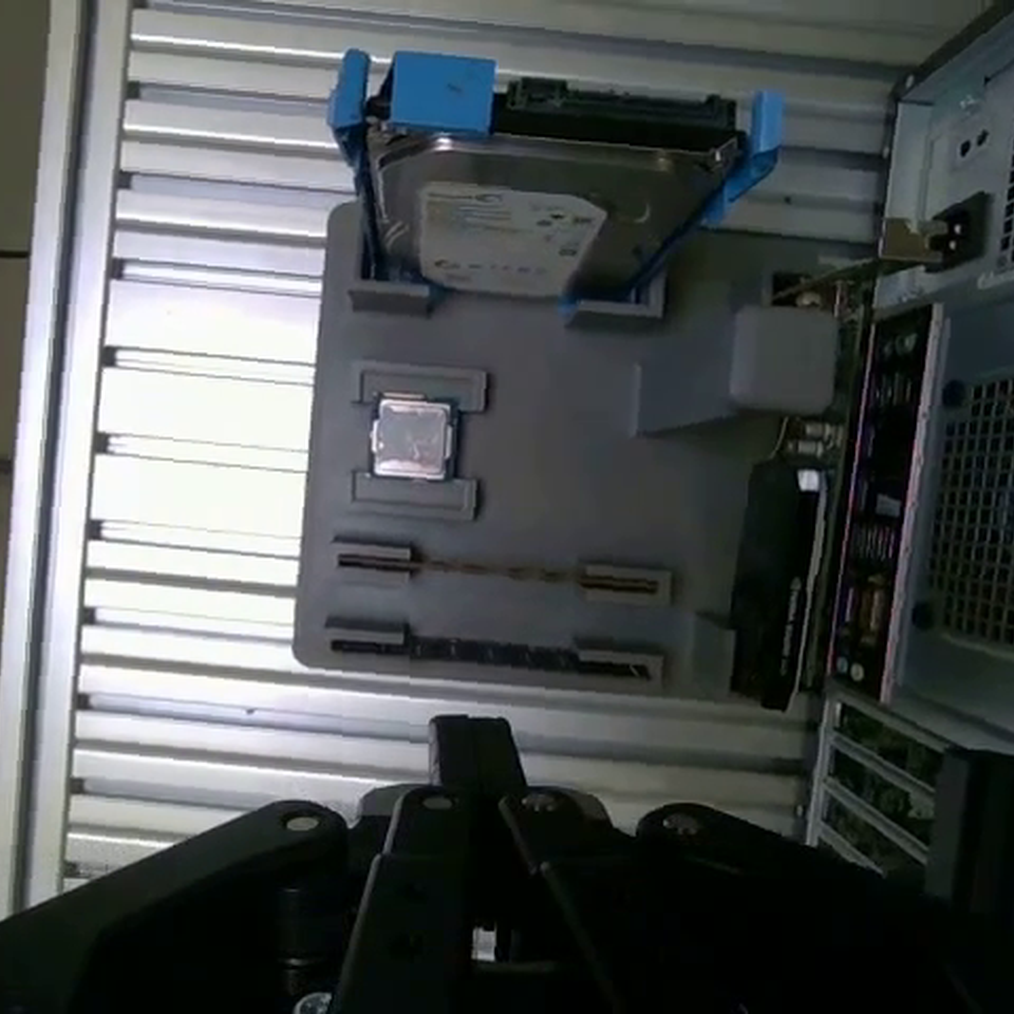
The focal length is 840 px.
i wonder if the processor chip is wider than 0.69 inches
yes
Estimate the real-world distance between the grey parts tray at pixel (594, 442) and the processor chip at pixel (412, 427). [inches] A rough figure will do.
around 3 inches
